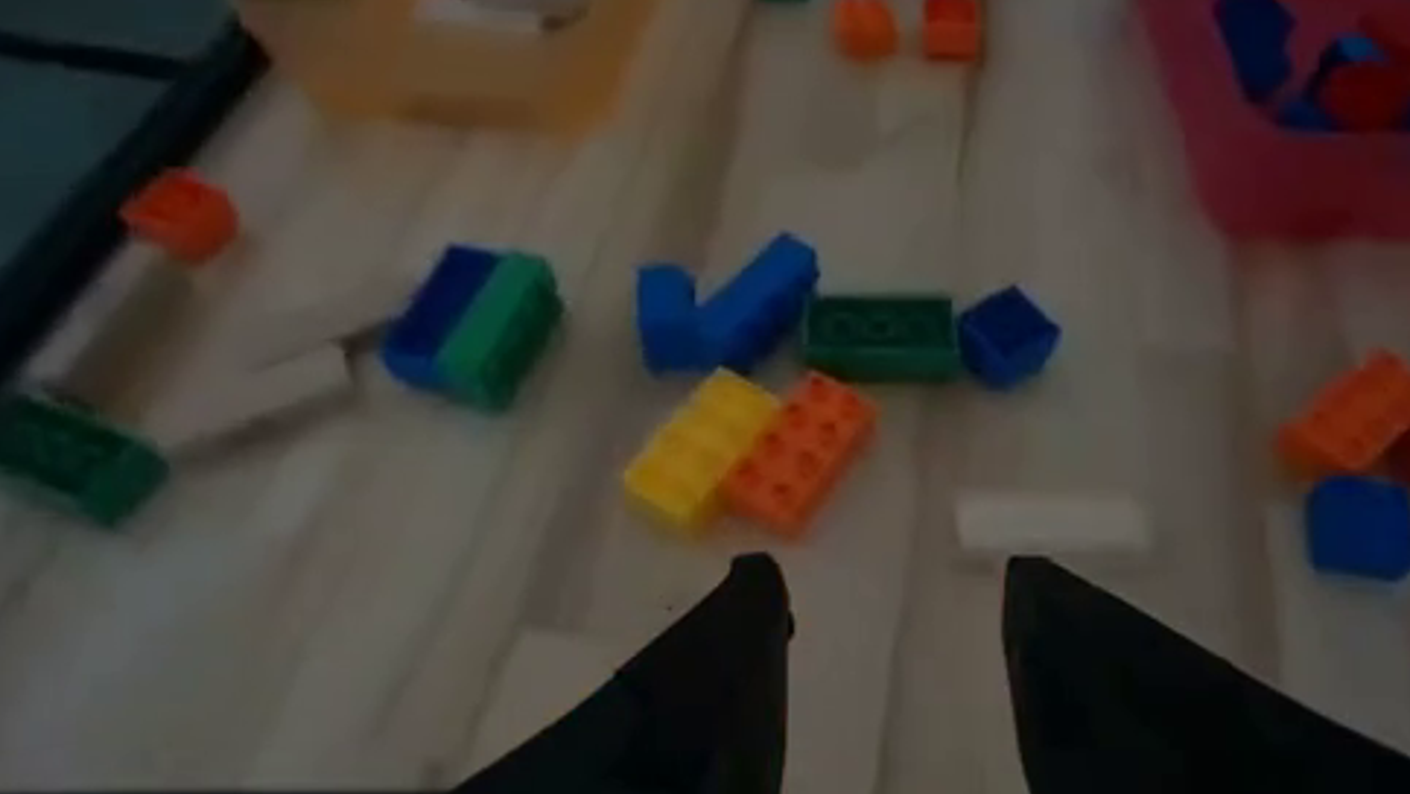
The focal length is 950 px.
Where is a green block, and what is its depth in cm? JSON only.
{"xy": [880, 337], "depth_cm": 39.4}
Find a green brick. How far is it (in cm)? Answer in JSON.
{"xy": [503, 331], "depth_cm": 38.1}
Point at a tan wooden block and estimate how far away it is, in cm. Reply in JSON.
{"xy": [237, 404], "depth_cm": 37.6}
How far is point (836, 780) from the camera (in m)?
0.31
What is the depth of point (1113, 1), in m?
0.57
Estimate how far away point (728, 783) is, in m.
0.07
